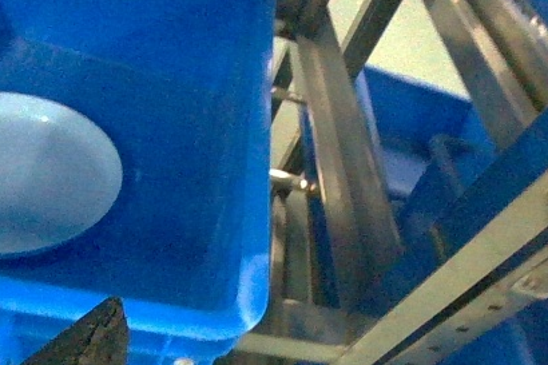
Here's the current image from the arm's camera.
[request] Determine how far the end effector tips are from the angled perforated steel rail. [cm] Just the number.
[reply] 28.9
